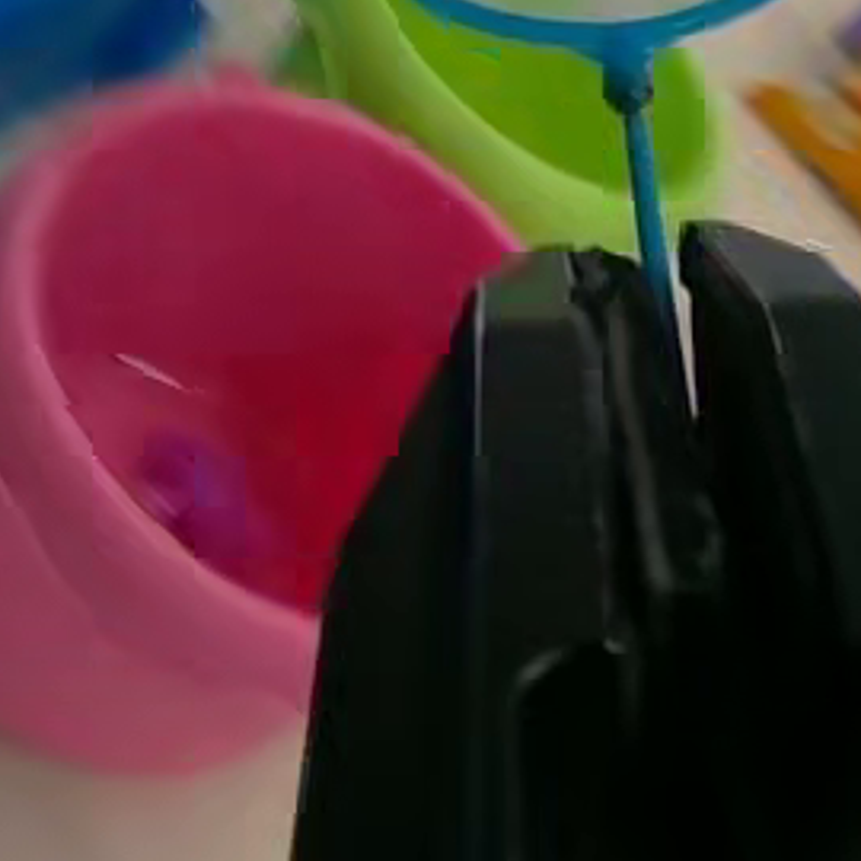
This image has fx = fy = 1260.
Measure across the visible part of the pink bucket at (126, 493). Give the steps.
True size ≈ 12.7 cm
Edges: (15, 737), (307, 99)
Size in pixels = √((307 - 15)² + (737 - 99)²) = 702 px
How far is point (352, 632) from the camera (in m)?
0.062
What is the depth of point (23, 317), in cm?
18.3
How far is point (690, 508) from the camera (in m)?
0.068
